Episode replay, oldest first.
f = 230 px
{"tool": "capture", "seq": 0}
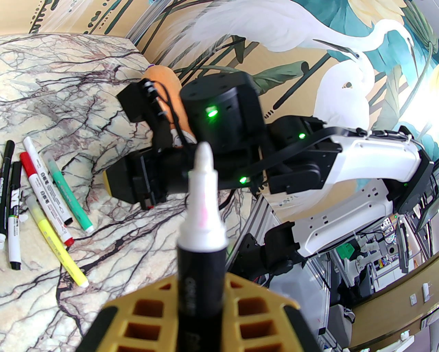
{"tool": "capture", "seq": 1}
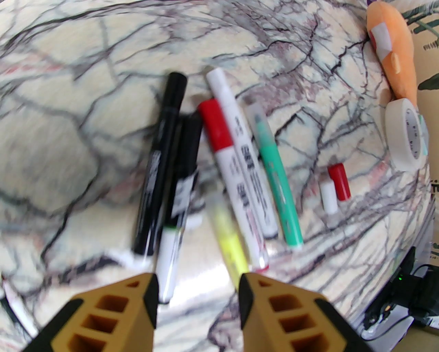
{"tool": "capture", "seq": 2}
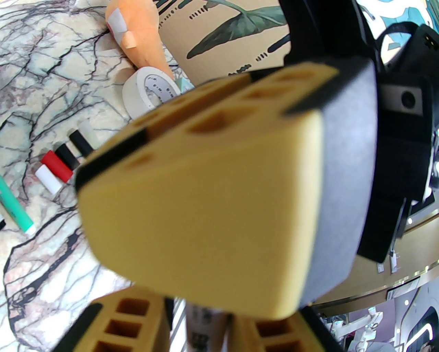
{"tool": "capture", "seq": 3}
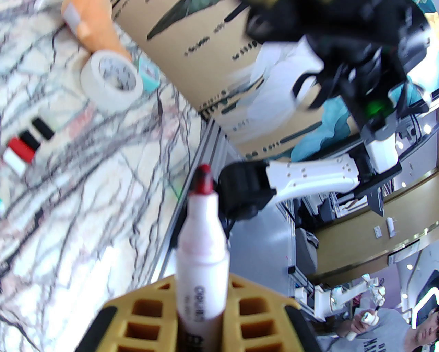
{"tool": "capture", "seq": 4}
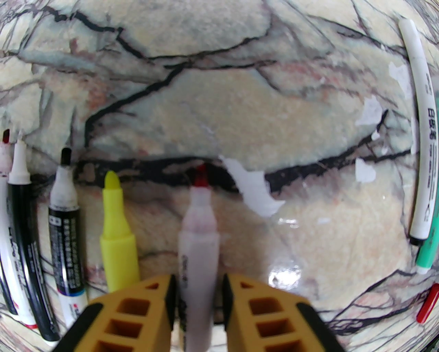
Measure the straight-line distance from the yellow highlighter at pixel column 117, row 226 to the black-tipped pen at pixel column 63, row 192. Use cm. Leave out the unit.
2.8
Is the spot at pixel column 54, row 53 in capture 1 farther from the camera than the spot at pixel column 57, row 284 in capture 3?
No
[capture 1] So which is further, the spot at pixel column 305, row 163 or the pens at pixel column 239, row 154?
spot at pixel column 305, row 163
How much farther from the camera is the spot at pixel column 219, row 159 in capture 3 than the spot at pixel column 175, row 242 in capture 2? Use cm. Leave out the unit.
54.5
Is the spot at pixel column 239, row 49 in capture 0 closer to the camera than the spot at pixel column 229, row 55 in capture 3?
No
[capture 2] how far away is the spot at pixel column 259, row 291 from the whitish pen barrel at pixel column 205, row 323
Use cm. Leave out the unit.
4.8
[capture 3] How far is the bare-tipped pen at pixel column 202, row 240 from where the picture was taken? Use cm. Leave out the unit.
5.5
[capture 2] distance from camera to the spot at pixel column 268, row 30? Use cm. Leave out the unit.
46.0
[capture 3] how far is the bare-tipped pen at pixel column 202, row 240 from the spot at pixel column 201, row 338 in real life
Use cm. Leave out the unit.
3.5
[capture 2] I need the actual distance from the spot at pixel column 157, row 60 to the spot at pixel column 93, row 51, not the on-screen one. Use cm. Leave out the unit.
11.6
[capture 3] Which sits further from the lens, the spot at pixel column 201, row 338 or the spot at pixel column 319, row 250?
spot at pixel column 319, row 250
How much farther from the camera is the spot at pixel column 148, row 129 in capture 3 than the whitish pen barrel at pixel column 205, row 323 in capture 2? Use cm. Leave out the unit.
34.6
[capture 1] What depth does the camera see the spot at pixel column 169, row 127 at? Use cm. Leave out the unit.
15.6
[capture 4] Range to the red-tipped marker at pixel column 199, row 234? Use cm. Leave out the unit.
7.8
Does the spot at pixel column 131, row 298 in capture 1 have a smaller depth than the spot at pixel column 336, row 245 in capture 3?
Yes
